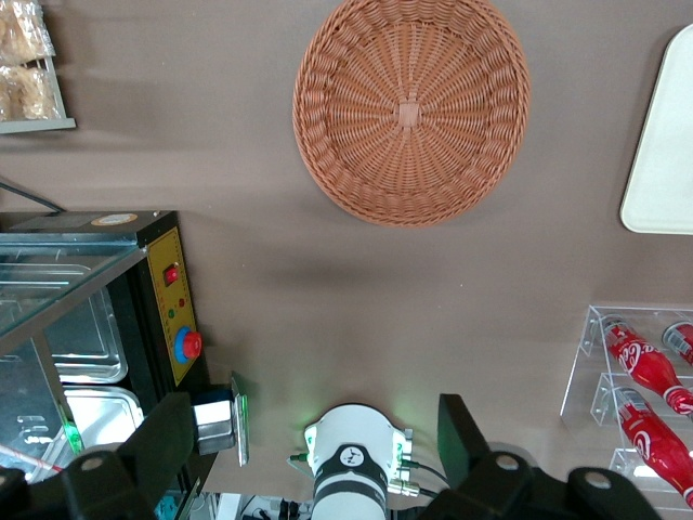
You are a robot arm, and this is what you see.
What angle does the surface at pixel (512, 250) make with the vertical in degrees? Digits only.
90
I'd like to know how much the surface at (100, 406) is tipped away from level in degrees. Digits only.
2
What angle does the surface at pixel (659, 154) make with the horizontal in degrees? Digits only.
1
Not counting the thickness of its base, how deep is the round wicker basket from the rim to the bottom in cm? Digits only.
4.5
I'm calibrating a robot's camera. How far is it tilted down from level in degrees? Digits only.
68
